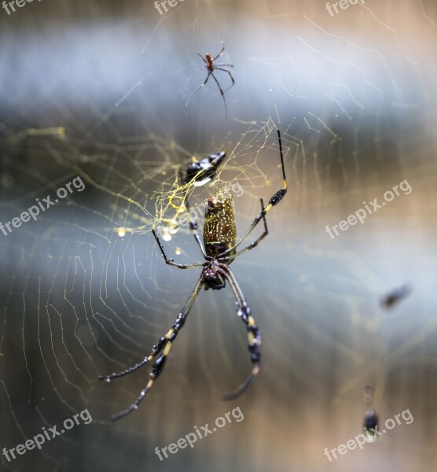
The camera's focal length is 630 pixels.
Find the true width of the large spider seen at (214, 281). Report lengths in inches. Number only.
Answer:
1.7
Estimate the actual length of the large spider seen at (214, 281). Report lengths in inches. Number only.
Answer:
3.9
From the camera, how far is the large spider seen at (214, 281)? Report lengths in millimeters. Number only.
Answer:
200
